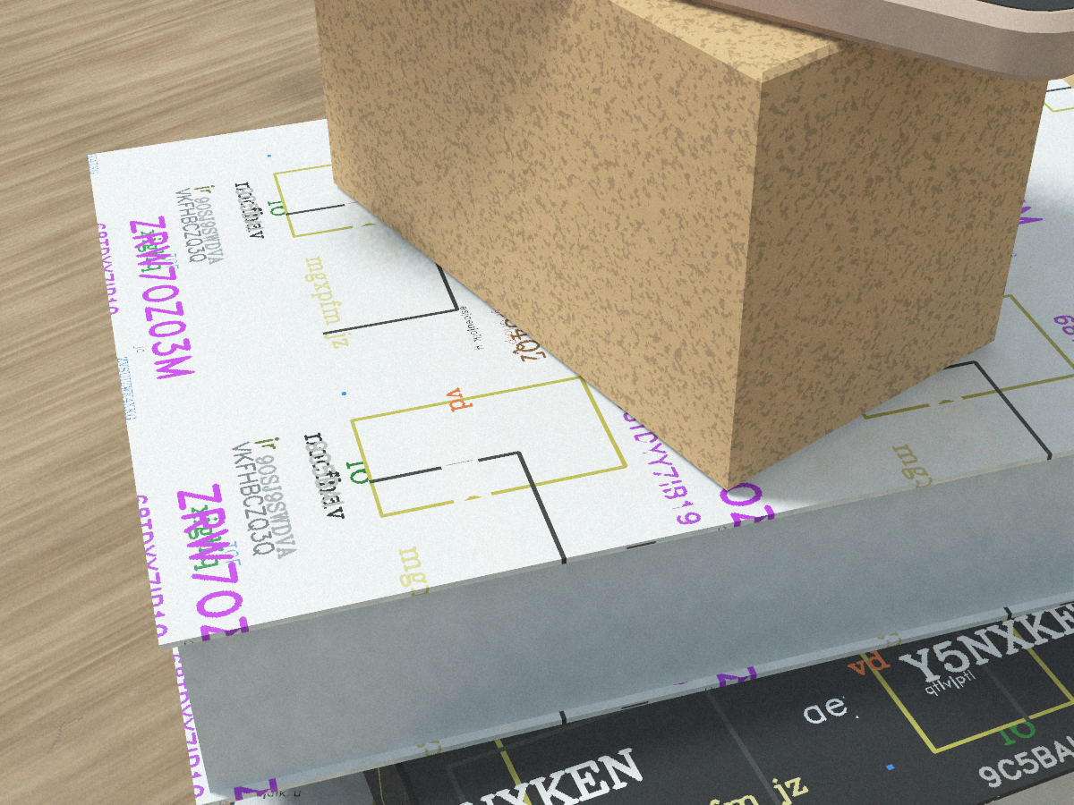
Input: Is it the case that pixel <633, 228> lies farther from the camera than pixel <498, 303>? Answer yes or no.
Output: No.
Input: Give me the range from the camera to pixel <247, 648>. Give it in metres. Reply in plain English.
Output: Approximately 0.205 m.
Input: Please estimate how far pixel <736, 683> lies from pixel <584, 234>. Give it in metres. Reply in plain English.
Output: That's roughly 0.069 m.
